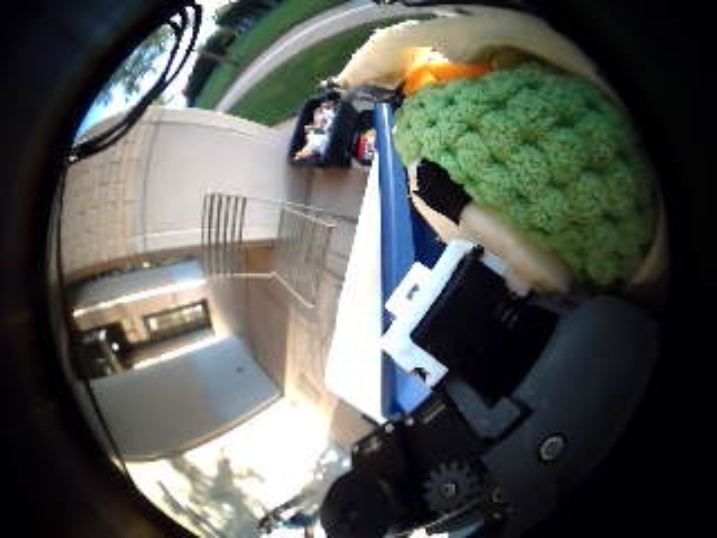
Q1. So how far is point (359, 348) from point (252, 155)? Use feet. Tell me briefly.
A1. Measured in 3D, the distance from point (359, 348) to point (252, 155) is 4.1 feet.

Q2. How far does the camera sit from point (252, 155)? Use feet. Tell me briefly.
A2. From the viewpoint of this photo, point (252, 155) is 2.9 feet away.

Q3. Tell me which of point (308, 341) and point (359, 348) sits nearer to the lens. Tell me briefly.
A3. Between point (308, 341) and point (359, 348), the one that comes first in depth is point (359, 348).

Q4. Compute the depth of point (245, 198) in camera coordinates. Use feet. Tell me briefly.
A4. Point (245, 198) lies at roughly 2.6 feet from the camera.

